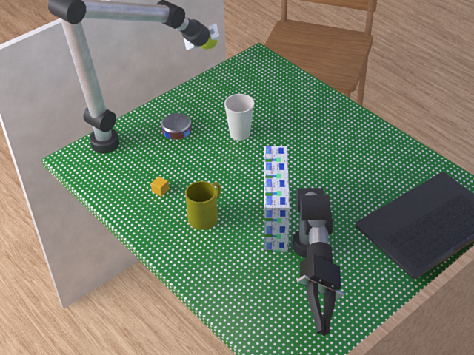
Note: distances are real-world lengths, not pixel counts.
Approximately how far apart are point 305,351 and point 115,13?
3.098 ft

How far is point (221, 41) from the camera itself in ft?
8.568

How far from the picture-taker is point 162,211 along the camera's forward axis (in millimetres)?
1923

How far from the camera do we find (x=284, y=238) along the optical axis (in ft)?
5.848

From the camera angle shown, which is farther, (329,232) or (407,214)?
(407,214)

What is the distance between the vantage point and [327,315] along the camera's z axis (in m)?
1.538

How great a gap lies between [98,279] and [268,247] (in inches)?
48.71

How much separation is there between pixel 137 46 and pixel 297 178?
0.729 metres

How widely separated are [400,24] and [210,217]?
2.625 m

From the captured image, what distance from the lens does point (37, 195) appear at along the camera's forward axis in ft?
7.903

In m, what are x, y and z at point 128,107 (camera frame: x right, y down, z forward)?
(-0.360, -0.232, 2.477)

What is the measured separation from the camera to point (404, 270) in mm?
1762

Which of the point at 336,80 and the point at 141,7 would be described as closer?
the point at 141,7

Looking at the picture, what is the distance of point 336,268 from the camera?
5.287ft

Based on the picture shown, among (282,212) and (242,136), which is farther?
(242,136)

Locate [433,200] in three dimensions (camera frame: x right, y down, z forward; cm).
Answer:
(50.4, 5.8, 191.3)

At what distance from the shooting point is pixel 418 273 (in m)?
1.719

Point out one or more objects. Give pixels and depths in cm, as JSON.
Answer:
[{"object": "can", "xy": [176, 126], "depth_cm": 210.8}, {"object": "mug", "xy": [202, 211], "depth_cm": 182.7}]
